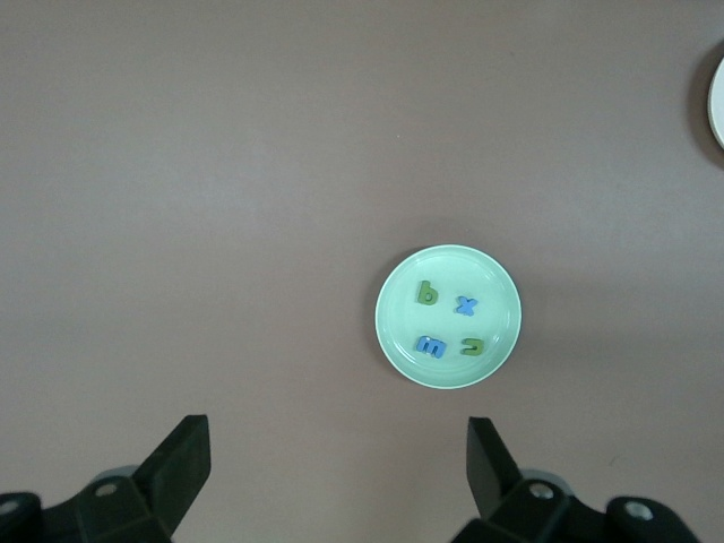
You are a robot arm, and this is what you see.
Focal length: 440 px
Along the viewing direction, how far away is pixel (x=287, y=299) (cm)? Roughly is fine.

62 centimetres

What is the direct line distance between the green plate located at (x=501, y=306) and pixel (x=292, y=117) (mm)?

389 millimetres

